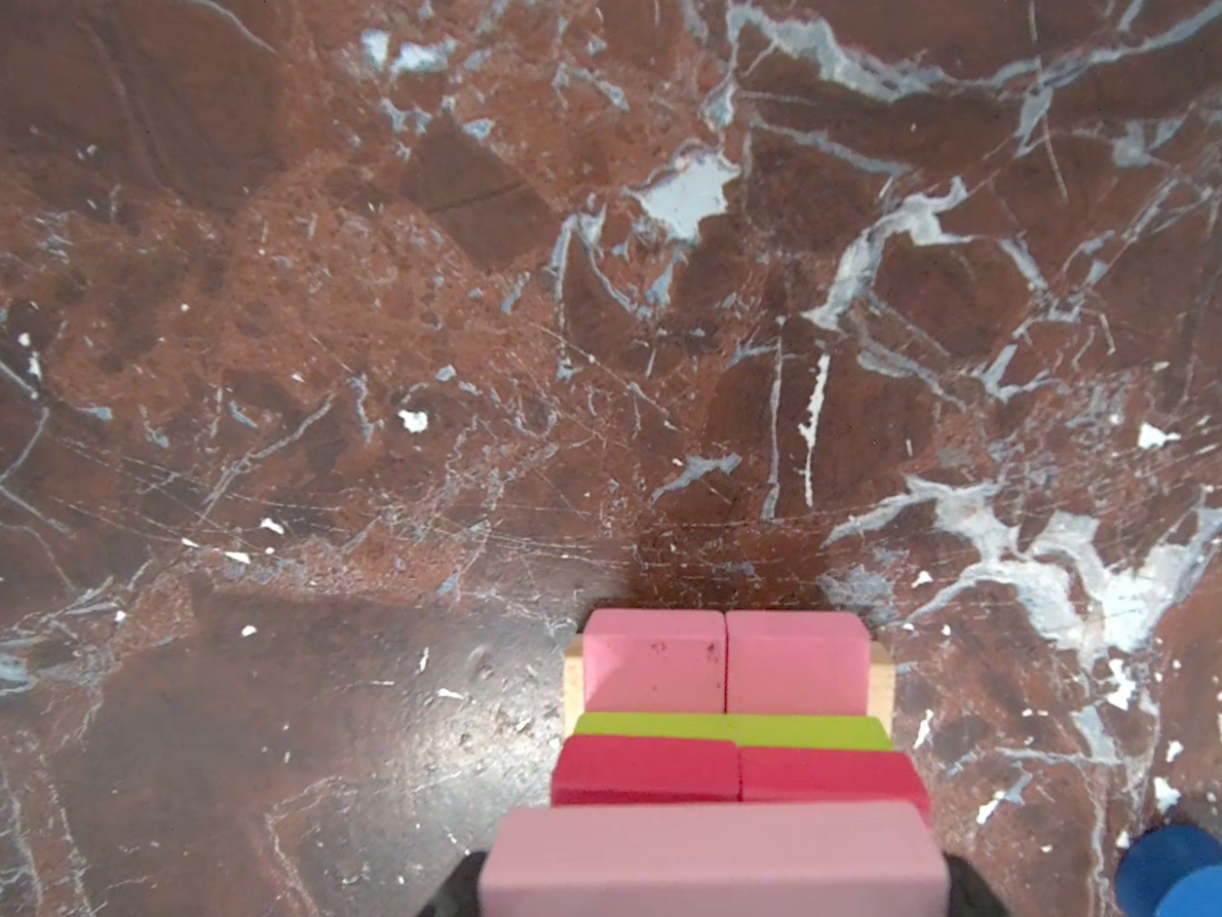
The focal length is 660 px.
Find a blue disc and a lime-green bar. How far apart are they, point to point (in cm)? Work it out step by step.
Blue disc: at (1196, 902), depth ≈ 15.9 cm
Lime-green bar: at (731, 730), depth ≈ 12.5 cm
Gap across the image ≈ 12.4 cm
Depth gap = 15.9 - 12.5 = 3.4 cm
Straight-line distance = √(gap across the image² + depth gap²) = √(12.4² + 3.4²) = 12.9 cm
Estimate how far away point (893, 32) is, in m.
0.140
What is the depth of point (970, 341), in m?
0.151
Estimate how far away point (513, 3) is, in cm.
13.8
